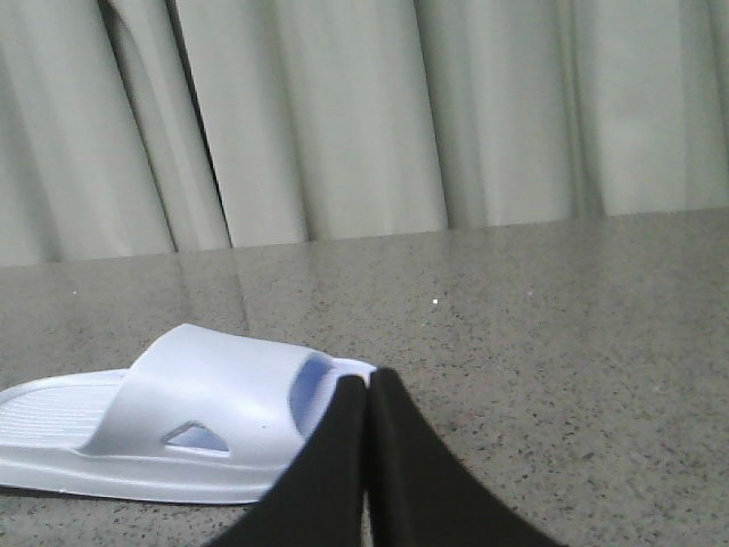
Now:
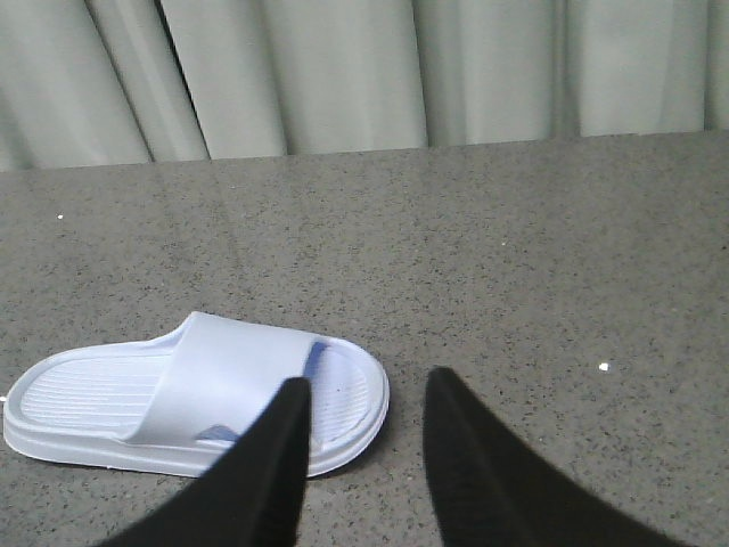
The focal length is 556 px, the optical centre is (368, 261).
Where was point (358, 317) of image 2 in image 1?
[368, 356]
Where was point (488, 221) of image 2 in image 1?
[512, 278]
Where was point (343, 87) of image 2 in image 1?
[364, 173]
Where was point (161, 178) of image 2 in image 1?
[181, 262]
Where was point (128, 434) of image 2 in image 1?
[84, 440]
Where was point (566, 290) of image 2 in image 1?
[604, 327]
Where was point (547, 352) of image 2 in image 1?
[587, 379]
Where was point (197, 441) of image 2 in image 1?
[167, 447]
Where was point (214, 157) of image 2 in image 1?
[236, 246]
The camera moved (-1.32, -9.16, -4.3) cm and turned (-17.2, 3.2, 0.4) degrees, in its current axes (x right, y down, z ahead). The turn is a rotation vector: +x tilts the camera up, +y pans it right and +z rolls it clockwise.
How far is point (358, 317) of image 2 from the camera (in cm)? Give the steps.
Same point in image 1: (368, 356)
Lens distortion: small
Corrected for the turn = (368, 356) rotated by (17.2, -3.2, -0.4) degrees = (337, 188)
Parallax in y = 188 - 317 = -129 px
Pixels from centre = 188 - 261 = -73 px
Depth = (focal length × move down - pixels from centre × move ahead) / parallax = (556 × (-9.16) - (-73) × (-4.3)) / (-129) = (-5092.96 - 313.9) / (-129) = -5406.86 / (-129) = 41.9 cm
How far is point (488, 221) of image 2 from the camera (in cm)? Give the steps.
Same point in image 1: (512, 278)
Lens distortion: small
Corrected for the turn = (512, 278) rotated by (17.2, -3.2, -0.4) degrees = (483, 107)
Parallax in y = 107 - 221 = -114 px
Pixels from centre = 107 - 261 = -154 px
Depth = (focal length × move down - pixels from centre × move ahead) / parallax = (556 × (-9.16) - (-154) × (-4.3)) / (-114) = (-5092.96 - 662.2) / (-114) = -5755.16 / (-114) = 50.5 cm
